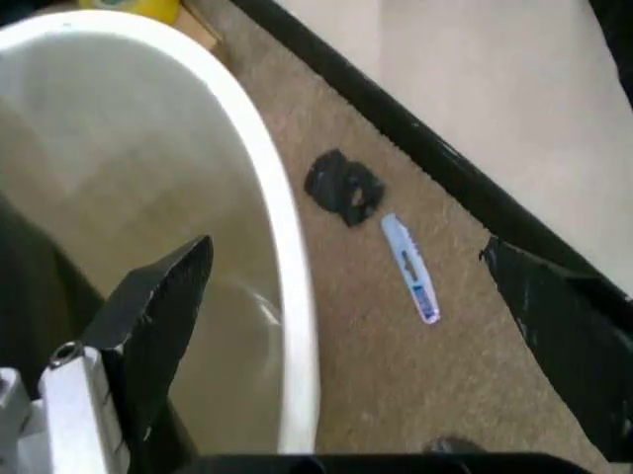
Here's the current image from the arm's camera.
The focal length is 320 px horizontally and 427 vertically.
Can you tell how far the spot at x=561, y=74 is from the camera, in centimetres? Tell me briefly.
Around 22.3 cm.

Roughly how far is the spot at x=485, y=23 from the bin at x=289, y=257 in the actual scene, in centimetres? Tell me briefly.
I get 23.4 cm.

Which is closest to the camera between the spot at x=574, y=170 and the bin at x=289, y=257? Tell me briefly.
Closer: the bin at x=289, y=257

